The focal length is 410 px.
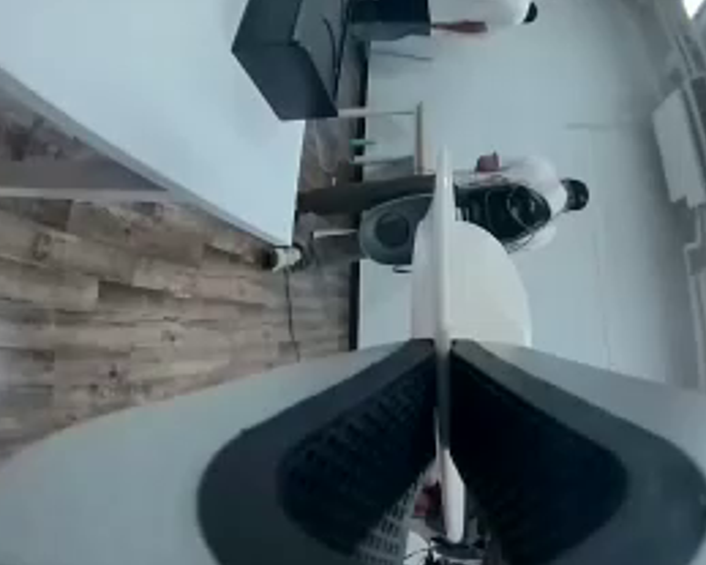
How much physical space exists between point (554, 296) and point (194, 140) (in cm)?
338.7

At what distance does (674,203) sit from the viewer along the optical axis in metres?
2.983

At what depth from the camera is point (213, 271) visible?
5.666ft

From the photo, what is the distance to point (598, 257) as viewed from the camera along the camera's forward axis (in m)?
3.141

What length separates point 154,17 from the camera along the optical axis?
26.4 cm

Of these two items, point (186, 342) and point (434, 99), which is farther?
point (434, 99)

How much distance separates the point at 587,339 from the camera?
3126 millimetres

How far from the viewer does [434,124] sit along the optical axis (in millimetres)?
3567

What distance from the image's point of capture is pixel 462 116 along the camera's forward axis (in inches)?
138.17

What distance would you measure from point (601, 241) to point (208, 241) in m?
3.049

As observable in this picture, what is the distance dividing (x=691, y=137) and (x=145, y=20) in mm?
3541

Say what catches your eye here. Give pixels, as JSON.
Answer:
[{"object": "plate", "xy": [445, 285]}]

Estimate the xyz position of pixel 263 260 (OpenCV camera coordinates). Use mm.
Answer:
(-453, -100, 2139)

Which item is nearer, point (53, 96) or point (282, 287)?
point (53, 96)

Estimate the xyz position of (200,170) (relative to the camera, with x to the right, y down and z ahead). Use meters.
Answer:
(-0.138, -0.093, 0.358)

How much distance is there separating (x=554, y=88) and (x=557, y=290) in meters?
1.940

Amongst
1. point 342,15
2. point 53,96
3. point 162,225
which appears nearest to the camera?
point 53,96

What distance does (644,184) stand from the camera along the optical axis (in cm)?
305.7
